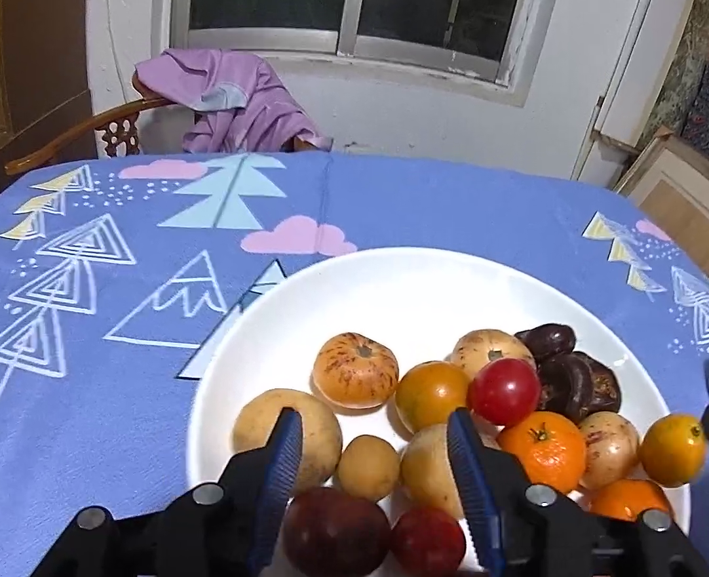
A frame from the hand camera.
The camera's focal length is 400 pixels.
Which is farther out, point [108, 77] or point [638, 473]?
Point [108, 77] is deeper.

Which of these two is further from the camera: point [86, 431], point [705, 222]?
Probably point [705, 222].

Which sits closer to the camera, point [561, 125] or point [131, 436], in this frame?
Point [131, 436] is in front.

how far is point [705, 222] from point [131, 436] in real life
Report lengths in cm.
My estimate is 137 cm.

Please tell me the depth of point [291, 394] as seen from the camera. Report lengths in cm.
Point [291, 394] sits about 16 cm away.

